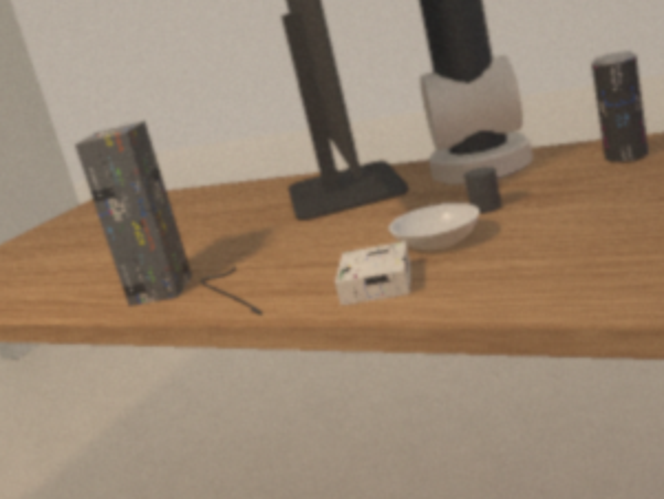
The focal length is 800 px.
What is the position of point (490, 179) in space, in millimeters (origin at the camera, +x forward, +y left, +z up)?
(974, -189, 84)

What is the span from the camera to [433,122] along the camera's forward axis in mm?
1106

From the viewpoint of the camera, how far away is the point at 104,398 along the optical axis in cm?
244.8

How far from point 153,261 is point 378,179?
41.4 centimetres

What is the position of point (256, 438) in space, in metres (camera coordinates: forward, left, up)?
(2.029, 0.192, -0.477)

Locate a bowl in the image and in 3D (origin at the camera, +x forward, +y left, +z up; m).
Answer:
(435, 221), at (0.961, -0.122, 0.033)

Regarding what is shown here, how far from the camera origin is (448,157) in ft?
3.748

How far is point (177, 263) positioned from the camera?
976 millimetres

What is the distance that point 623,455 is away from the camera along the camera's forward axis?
1659 mm

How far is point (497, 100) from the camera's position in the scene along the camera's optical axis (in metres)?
1.091

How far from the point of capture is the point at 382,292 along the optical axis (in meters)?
0.809

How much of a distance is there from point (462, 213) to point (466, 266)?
0.390ft

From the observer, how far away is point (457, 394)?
2.018m

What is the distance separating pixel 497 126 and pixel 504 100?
0.133 feet

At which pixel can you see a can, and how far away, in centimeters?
(620,107), 101.6 centimeters

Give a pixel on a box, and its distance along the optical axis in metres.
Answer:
(135, 213), 0.925 metres

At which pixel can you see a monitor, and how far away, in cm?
(376, 175), 124.9 cm
